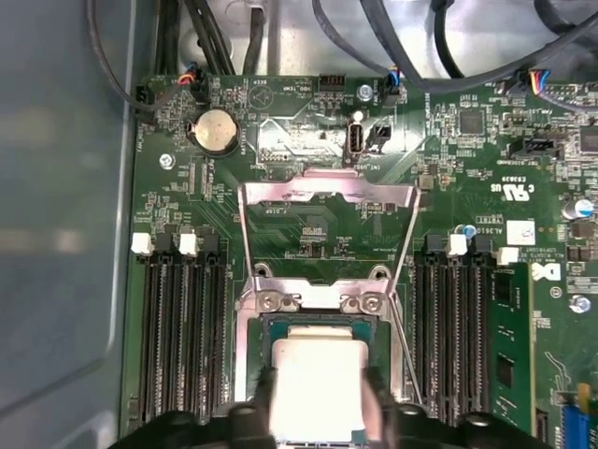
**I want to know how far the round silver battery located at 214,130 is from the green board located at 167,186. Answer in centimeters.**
About 3.5 centimeters apart.

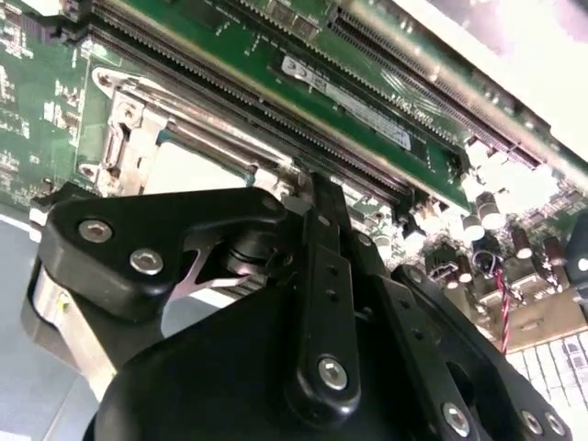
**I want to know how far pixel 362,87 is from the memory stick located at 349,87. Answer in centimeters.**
About 0.8 centimeters apart.

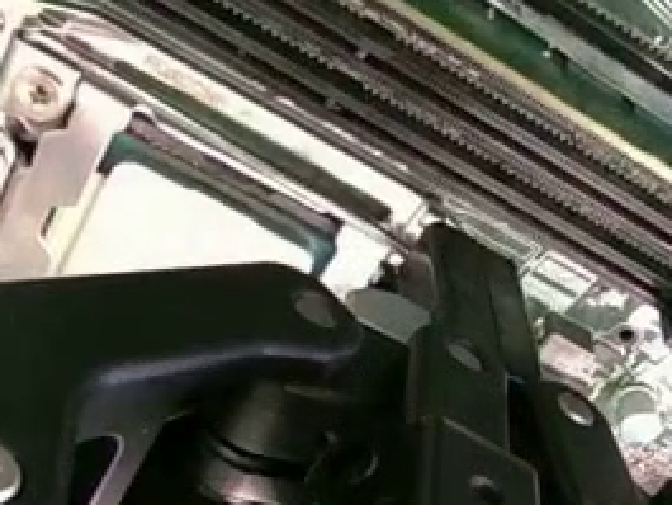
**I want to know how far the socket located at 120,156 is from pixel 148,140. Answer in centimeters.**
About 0.5 centimeters apart.

